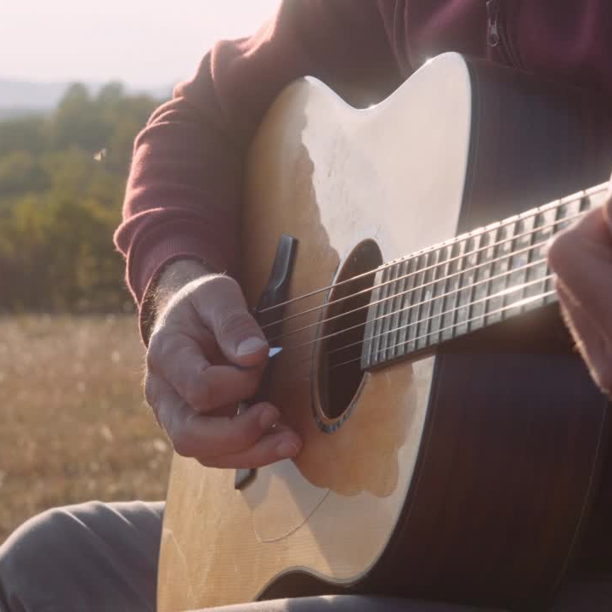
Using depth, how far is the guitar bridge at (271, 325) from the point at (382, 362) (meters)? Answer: Estimated: 0.185 meters.
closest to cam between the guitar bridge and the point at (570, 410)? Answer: Should be the point at (570, 410).
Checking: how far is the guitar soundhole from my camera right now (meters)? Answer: The guitar soundhole sits about 0.893 meters away.
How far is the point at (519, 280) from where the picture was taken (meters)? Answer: I'd say 0.702 meters.
